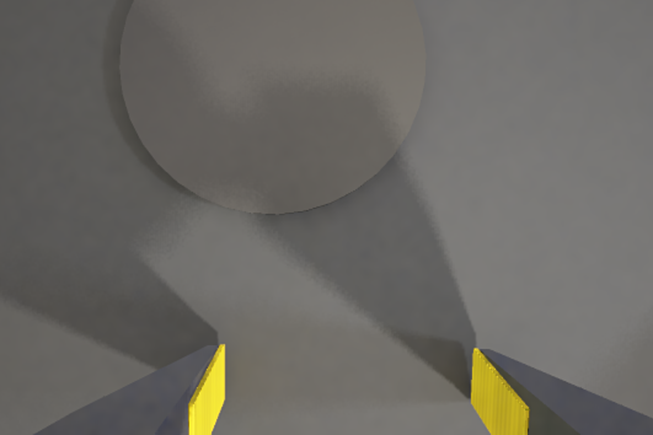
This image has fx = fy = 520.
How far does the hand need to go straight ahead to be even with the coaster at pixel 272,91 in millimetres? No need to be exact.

10 mm

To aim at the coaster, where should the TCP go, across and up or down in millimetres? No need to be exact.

22 mm to the left, 83 mm up

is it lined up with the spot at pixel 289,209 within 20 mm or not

no

